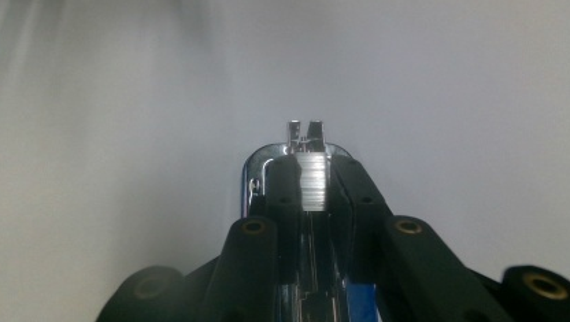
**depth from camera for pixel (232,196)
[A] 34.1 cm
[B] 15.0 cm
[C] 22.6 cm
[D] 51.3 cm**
B

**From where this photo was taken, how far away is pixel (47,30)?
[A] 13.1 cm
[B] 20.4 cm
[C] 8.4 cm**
B

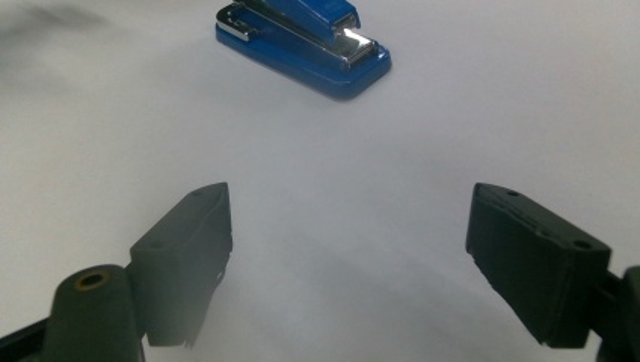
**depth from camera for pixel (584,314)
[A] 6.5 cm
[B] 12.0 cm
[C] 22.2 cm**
A

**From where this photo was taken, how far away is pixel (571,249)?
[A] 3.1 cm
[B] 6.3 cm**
B

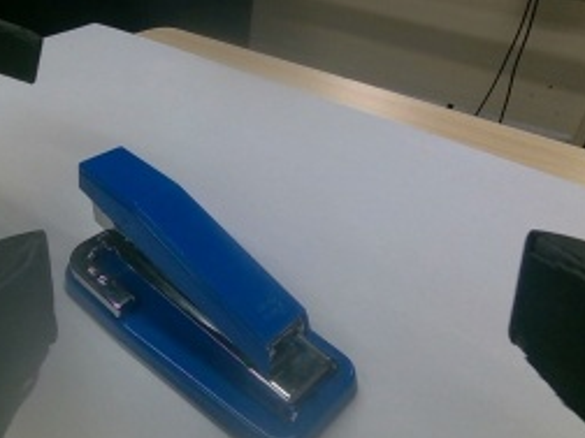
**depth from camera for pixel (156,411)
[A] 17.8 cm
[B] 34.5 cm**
A

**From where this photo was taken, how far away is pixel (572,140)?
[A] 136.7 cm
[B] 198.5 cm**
A

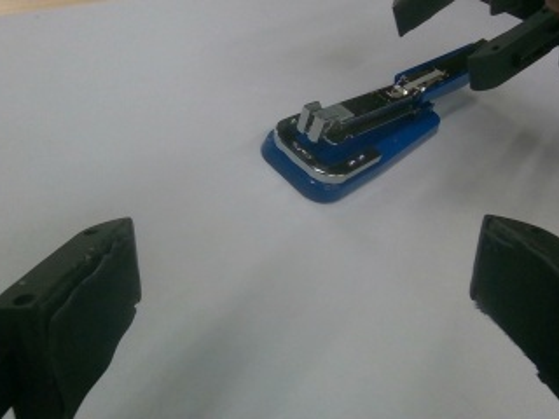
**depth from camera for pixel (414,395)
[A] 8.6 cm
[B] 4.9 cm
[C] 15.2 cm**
C

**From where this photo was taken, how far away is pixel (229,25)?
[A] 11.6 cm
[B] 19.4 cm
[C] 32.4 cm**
C

